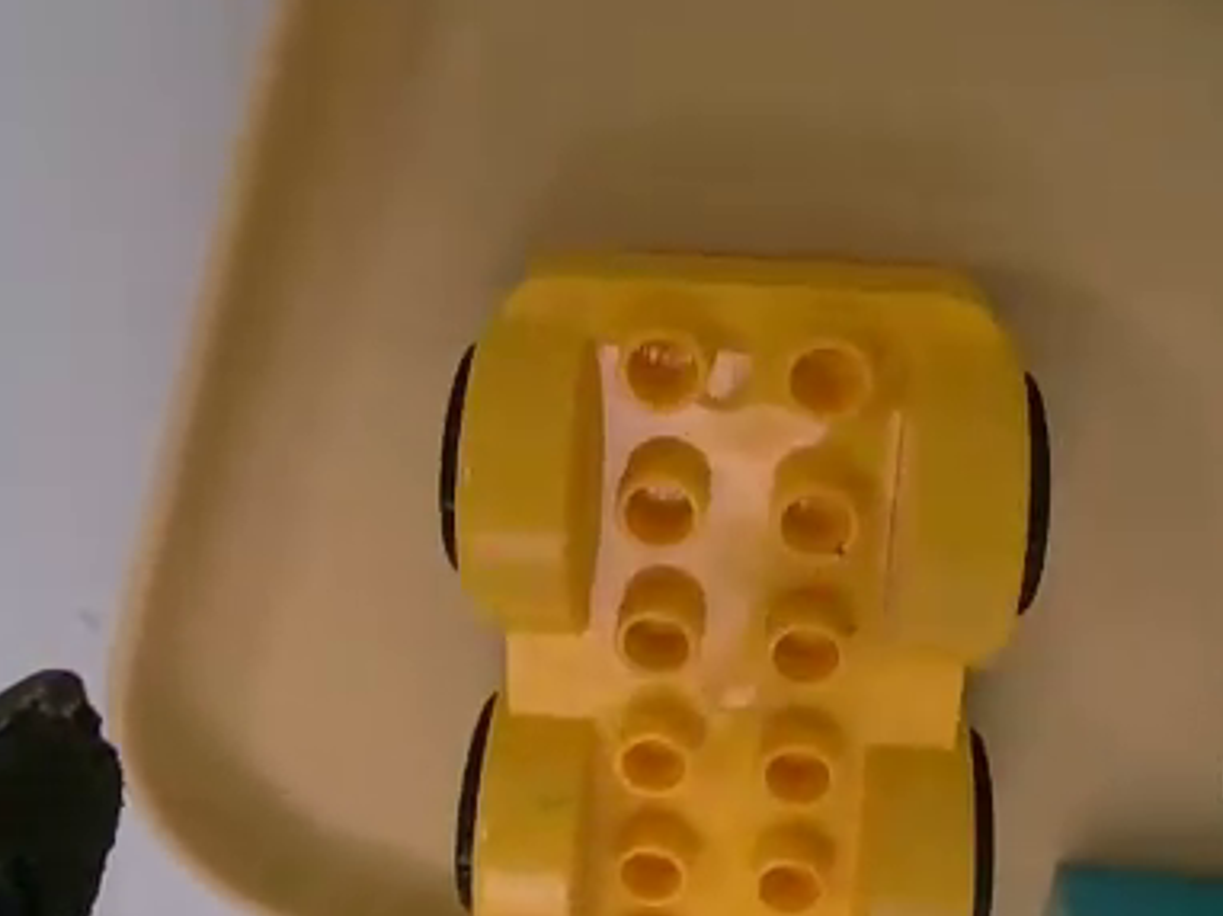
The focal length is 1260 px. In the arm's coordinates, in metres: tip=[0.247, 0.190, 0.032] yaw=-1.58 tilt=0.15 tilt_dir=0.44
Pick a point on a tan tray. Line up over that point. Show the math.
Tan tray: pixel (827, 56)
Going straight down, the gripper lands at: (691, 500)
Offset right in the picture ≈ 0.014 m
Offset up in the picture ≈ 0.044 m
Picture right, in the arm's axes = (cos(yaw), sin(yaw)) = (cos(-1.58), sin(-1.58)) = (-0.009, -1.000)
Picture up, in the arm's axes = (-sin(yaw), cos(yaw)) = (1.000, -0.009)
Move = offset right × picture right + offset up × picture up = 0.014 × (-0.009, -1.000) + 0.044 × (1.000, -0.009) = (0.044, -0.014) m
New position = tip + move = (0.247, 0.190) + (0.044, -0.014) = (0.291, 0.176) m
Length of the move = √(0.044² + (-0.014)²) = 0.046 m
Lined up before the move (within 0.02 m)? 0.046 ≥ 0.02, so no
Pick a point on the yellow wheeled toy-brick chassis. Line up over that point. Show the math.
Yellow wheeled toy-brick chassis: pixel (731, 622)
Going straight down, the gripper lands at: (691, 500)
Offset right in the picture ≈ 0.004 m
Offset up in the picture ≈ -0.016 m
Picture right, in the arm's axes = (cos(yaw), sin(yaw)) = (cos(-1.58), sin(-1.58)) = (-0.009, -1.000)
Picture up, in the arm's axes = (-sin(yaw), cos(yaw)) = (1.000, -0.009)
Move = offset right × picture right + offset up × picture up = 0.004 × (-0.009, -1.000) + (-0.016) × (1.000, -0.009) = (-0.016, -0.004) m
New position = tip + move = (0.247, 0.190) + (-0.016, -0.004) = (0.231, 0.186) m
Length of the move = √((-0.016)² + (-0.004)²) = 0.016 m
Lined up before the move (within 0.02 m)? 0.016 < 0.02, so yes
